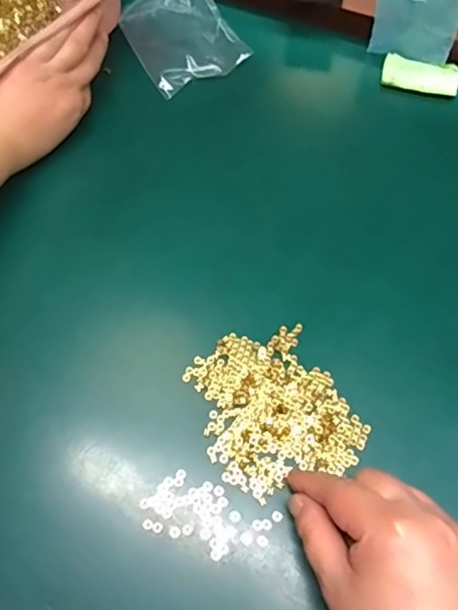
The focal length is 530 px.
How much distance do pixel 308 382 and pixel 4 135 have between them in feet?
0.96

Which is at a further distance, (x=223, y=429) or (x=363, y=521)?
(x=223, y=429)

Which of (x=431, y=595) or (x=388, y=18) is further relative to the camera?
(x=388, y=18)

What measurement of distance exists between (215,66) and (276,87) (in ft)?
0.20

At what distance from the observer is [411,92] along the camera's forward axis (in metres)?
0.50

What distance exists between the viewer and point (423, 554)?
245 mm

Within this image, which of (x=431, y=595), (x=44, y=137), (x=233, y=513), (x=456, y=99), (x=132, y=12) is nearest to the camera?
(x=431, y=595)

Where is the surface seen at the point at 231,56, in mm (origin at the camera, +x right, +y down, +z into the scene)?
(2, -239, 506)

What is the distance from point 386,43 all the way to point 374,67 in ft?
0.07

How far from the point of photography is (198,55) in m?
0.51

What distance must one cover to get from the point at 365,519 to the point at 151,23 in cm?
49.6

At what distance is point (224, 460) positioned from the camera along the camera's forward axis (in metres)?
0.34

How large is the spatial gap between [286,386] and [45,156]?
0.945 feet

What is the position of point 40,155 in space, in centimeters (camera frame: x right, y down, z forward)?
(-16.0, -12.7, 44.3)

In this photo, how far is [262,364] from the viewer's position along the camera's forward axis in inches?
14.31

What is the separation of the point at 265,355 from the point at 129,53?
1.085 ft

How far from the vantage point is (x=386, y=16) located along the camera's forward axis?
1.609ft

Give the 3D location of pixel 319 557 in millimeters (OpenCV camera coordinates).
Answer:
(46, 130, 276)

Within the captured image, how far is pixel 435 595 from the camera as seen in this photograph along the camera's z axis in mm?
241

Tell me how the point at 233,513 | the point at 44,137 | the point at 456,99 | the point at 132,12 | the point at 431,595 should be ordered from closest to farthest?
the point at 431,595 < the point at 233,513 < the point at 44,137 < the point at 456,99 < the point at 132,12

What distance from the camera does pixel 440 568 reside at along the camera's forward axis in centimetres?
24.4

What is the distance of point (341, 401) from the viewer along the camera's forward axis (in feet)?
1.16

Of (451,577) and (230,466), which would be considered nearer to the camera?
(451,577)
